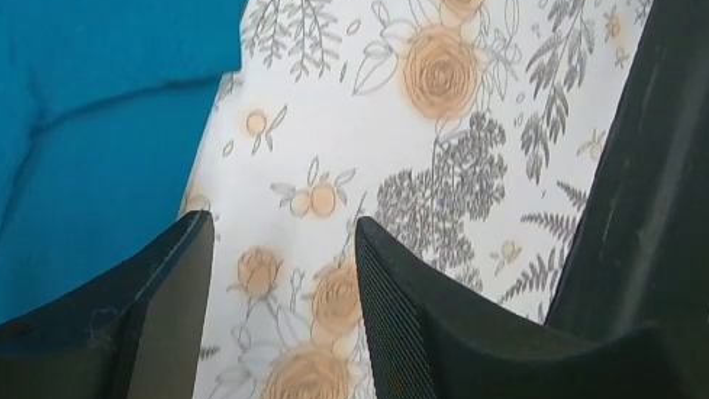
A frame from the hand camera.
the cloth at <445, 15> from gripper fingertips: 146 millimetres
